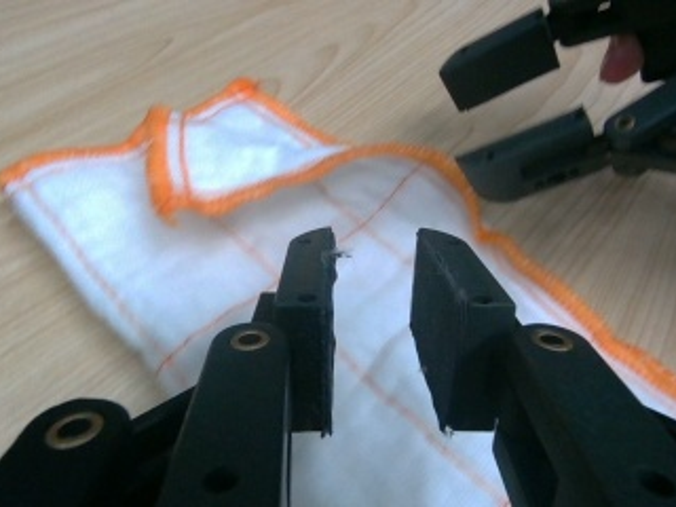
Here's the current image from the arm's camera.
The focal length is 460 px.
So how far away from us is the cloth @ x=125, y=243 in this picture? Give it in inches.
6.5 inches
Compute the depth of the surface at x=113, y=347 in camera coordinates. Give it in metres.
0.149 metres
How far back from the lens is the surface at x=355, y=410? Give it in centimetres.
14.7 centimetres
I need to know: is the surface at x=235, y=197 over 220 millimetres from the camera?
no
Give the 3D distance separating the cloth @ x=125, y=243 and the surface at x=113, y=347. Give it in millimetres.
38 millimetres
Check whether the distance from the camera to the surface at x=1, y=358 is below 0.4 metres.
yes
